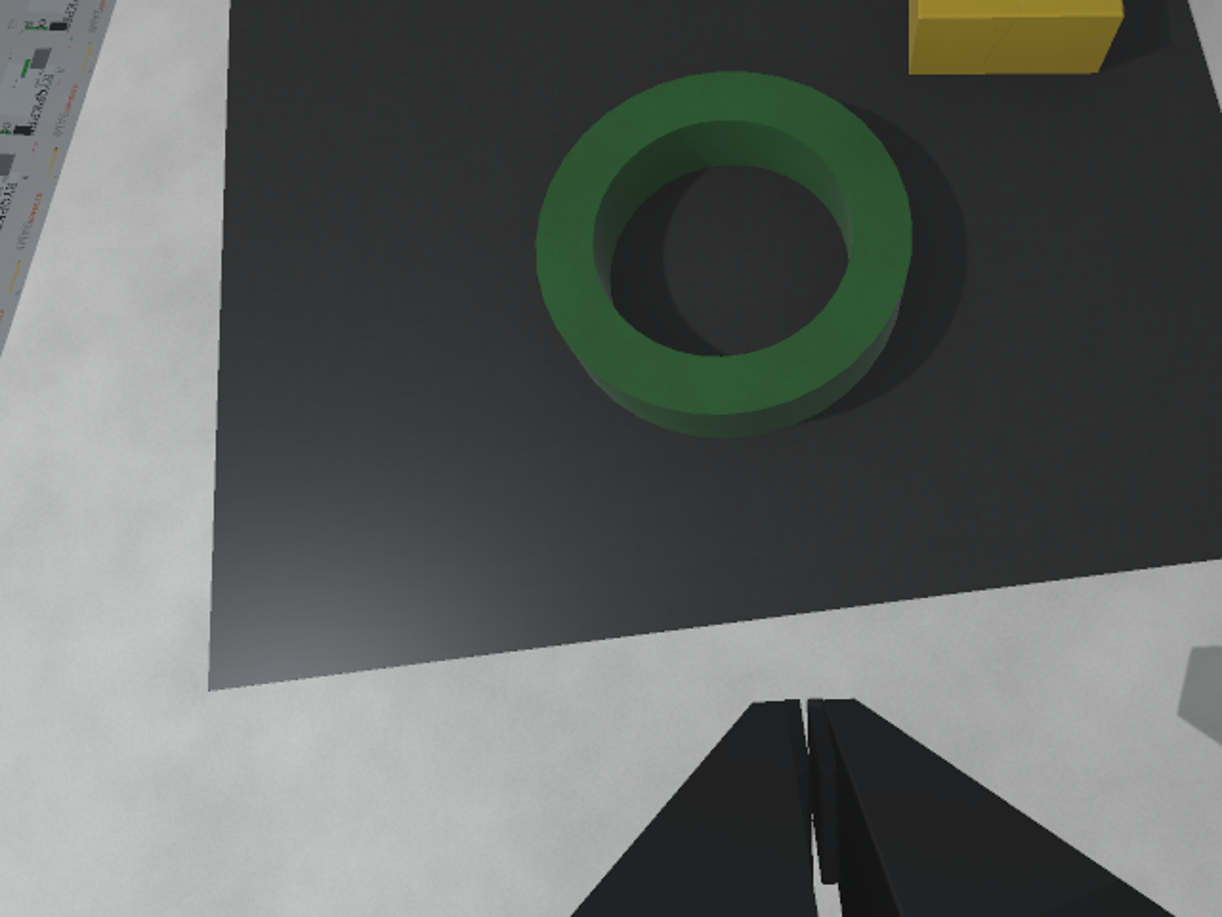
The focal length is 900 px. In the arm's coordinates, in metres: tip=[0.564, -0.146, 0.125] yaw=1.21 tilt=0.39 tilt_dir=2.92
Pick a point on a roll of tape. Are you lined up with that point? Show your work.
Roll of tape: pixel (678, 148)
Where the gripper would land: (807, 722)
Gap right in the image ≈ -0.031 m
Gap up in the image ≈ 0.173 m
Image right, in the arm's axes = (cos(yaw), sin(yaw)) = (cos(1.21), sin(1.21)) = (0.353, 0.936)
Image up, in the arm's axes = (-sin(yaw), cos(yaw)) = (-0.936, 0.353)
Move = gap right × image right + gap up × image up = -0.031 × (0.353, 0.936) + 0.173 × (-0.936, 0.353) = (-0.173, 0.032) m
Goal = tip + move = (0.564, -0.146) + (-0.173, 0.032) = (0.391, -0.114) m
Length of the move = √((-0.173)² + 0.032²) = 0.176 m
Lined up (within 0.02 m)? 0.176 ≥ 0.02, so no
